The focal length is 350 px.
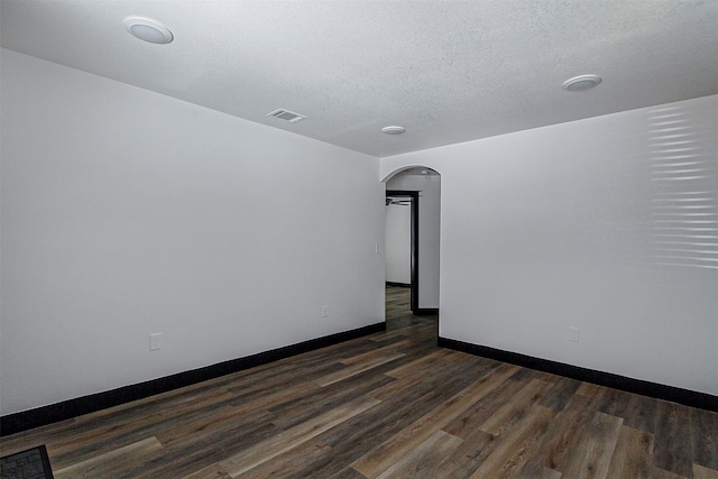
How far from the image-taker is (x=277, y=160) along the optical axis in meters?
3.87

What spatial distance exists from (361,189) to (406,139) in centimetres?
101

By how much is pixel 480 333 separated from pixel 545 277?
3.30 ft

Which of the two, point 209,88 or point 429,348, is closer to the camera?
point 209,88

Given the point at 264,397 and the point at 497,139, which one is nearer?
the point at 264,397

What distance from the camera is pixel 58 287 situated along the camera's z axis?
2488 mm

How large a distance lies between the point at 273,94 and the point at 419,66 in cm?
126

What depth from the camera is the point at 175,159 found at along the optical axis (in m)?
3.07

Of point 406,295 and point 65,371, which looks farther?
point 406,295

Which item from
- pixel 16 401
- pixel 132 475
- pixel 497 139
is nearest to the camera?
pixel 132 475

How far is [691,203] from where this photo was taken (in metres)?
2.90

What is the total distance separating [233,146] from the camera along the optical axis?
3.49 meters

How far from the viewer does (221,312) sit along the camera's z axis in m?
3.38

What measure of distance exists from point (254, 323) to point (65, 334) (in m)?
1.54

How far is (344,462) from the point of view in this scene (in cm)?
208

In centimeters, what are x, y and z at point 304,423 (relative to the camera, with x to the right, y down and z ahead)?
(-40, 134, 252)

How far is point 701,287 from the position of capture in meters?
2.85

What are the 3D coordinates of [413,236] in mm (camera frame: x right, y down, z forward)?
(995, -62, 6332)

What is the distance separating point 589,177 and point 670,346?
162cm

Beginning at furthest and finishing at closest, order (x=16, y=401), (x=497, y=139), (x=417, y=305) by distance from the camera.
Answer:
(x=417, y=305) → (x=497, y=139) → (x=16, y=401)

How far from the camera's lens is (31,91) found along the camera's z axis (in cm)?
240

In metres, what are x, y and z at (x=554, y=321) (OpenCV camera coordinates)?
(2.02, 0.85, 3.58)

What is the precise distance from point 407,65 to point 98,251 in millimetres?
2693
